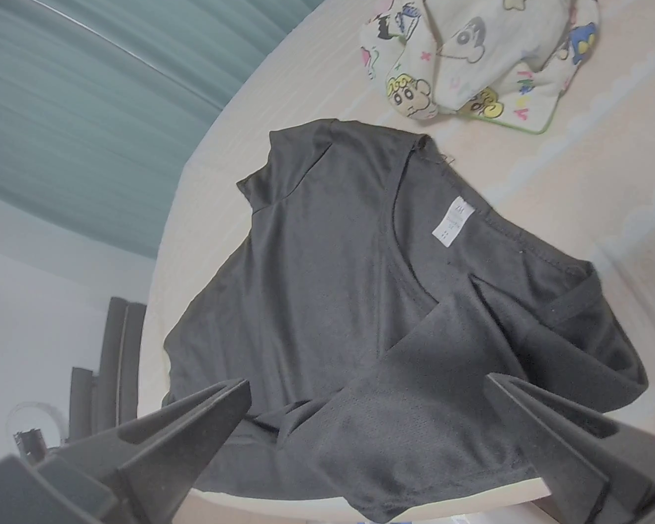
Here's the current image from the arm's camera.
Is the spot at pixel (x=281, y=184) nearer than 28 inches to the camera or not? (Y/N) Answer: Y
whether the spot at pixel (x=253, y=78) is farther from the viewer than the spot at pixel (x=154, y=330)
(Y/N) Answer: Y
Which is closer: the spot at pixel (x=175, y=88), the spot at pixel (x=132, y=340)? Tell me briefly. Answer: I'd say the spot at pixel (x=175, y=88).
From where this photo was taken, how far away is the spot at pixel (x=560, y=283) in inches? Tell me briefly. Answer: It's about 3.9 inches away.
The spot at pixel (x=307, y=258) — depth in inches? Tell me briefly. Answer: Roughly 10.1 inches from the viewpoint.
